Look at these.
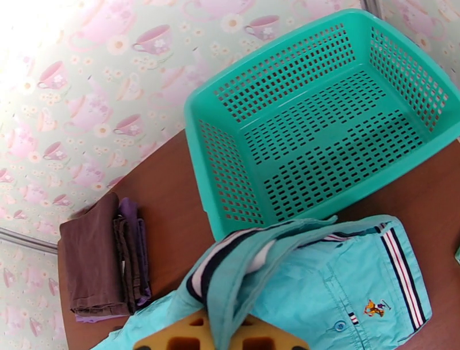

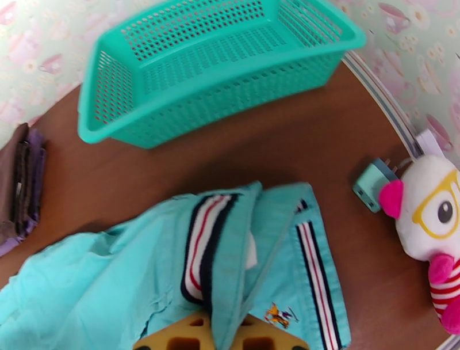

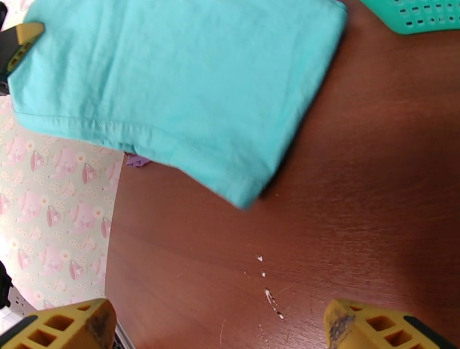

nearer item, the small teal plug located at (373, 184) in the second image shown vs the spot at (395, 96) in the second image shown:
the small teal plug located at (373, 184) in the second image shown
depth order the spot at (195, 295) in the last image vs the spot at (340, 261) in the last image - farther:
the spot at (195, 295) in the last image
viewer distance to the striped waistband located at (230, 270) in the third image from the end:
8.3 cm
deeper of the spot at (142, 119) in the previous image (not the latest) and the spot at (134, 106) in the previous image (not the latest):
the spot at (134, 106) in the previous image (not the latest)
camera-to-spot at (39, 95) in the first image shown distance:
31.0 cm
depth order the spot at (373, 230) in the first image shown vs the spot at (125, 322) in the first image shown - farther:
the spot at (125, 322) in the first image shown
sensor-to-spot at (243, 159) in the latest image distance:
19.9 cm
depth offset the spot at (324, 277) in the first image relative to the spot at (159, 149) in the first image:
-27.6 cm
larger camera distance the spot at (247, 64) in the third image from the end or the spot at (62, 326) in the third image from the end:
the spot at (62, 326) in the third image from the end
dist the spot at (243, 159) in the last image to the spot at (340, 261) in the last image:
11.1 cm
